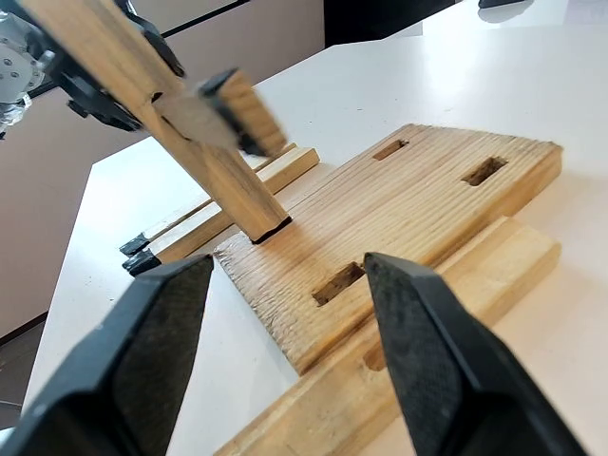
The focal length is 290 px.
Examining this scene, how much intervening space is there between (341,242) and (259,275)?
0.057 metres

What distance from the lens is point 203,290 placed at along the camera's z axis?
0.311 feet

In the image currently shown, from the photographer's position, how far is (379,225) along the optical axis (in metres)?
0.178

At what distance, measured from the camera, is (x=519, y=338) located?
133 millimetres

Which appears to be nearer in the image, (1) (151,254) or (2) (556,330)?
(2) (556,330)

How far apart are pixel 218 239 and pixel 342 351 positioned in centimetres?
18.9

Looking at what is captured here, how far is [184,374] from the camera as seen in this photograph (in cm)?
7.9

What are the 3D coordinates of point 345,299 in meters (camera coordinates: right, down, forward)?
(0.024, 0.028, 0.147)

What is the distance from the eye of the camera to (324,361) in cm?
13.1

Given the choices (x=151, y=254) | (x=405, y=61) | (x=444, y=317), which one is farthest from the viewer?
(x=405, y=61)

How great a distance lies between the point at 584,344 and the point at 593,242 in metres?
0.062

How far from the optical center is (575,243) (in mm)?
155

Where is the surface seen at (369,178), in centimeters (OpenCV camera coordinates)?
(5.3, -5.0, 21.9)

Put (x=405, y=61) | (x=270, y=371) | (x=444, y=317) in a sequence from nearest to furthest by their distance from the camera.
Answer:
(x=444, y=317)
(x=270, y=371)
(x=405, y=61)

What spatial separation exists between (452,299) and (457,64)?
453 millimetres

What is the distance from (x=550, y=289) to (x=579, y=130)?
0.515 feet

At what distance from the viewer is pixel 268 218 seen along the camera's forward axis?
0.210 metres

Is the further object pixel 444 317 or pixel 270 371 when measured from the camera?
pixel 270 371

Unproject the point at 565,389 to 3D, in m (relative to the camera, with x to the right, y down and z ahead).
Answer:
(0.108, 0.059, 0.115)

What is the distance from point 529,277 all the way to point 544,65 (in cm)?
31.1

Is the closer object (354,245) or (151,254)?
(354,245)

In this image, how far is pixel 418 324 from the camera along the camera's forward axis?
2.59 inches

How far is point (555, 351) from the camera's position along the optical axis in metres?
0.126
